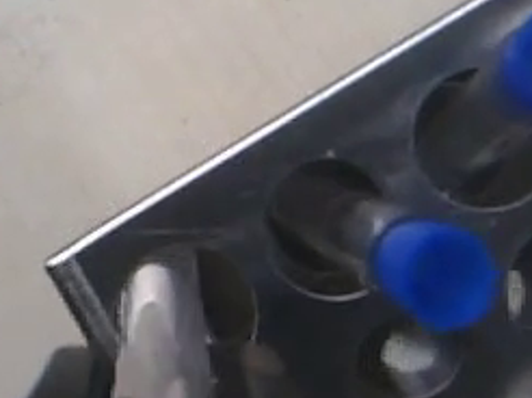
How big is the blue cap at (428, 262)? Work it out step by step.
Real span ~ 1.5 cm
Edge pixels: (388, 228), (485, 311)
Span in the image = sqrt((485 - 388)**2 + (311 - 228)**2) = 128 px
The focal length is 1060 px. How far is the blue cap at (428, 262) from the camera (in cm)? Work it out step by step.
Distance = focal length * real span / span in the image = 1060 * 1.5 / 128 = 12.4 cm
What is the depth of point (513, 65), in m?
0.129
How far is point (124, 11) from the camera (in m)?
0.251
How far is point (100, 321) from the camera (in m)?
0.162
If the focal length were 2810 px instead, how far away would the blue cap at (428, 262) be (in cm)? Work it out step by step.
Distance = focal length * real span / span in the image = 2810 * 1.5 / 128 = 32.9 cm
